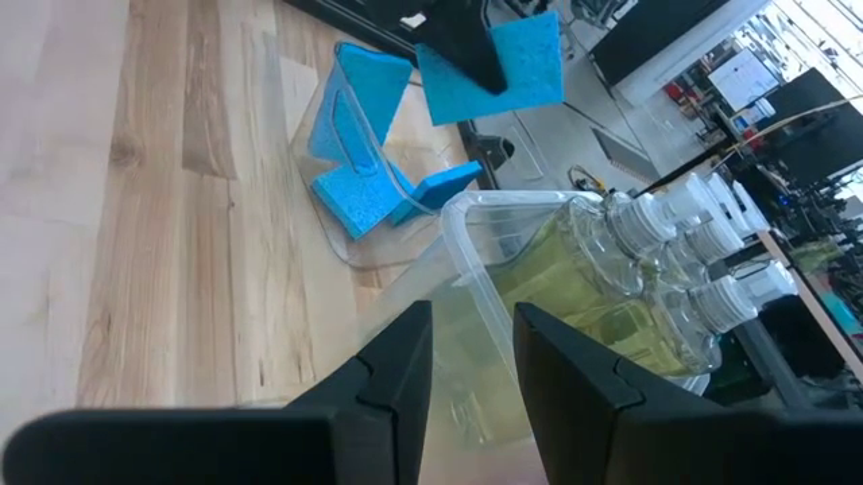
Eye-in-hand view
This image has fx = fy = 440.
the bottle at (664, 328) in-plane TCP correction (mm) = right 125, down 79
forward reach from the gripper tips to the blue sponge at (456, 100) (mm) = 203
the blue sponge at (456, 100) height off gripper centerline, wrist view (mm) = up 43
